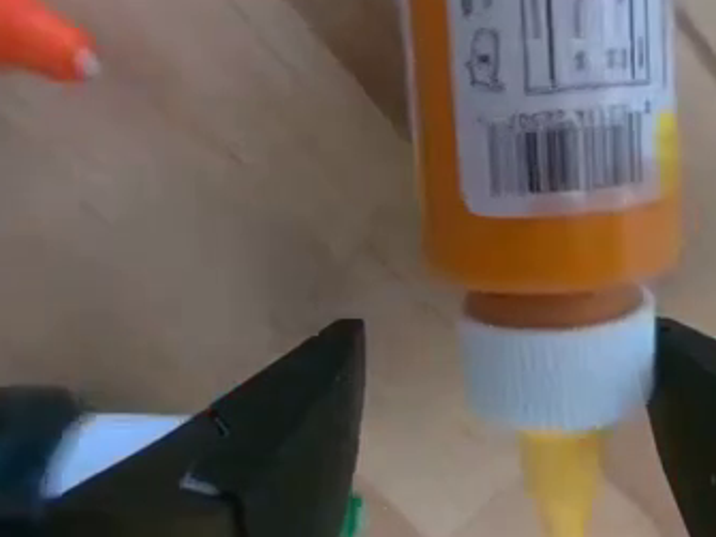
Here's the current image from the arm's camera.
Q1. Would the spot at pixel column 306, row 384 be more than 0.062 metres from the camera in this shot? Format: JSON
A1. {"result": true}

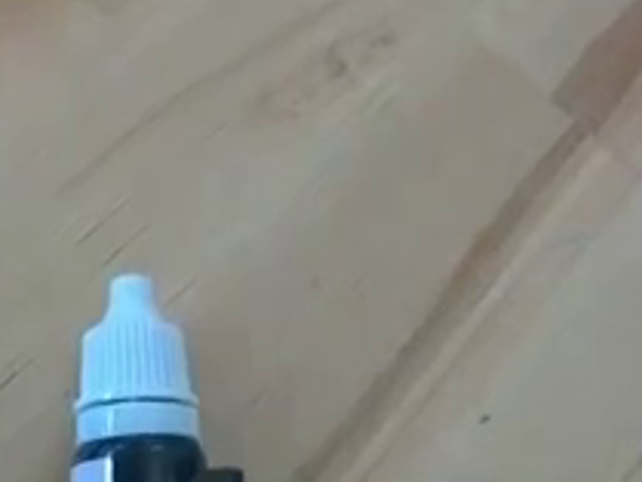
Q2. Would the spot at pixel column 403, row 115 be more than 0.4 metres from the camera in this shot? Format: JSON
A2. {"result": false}

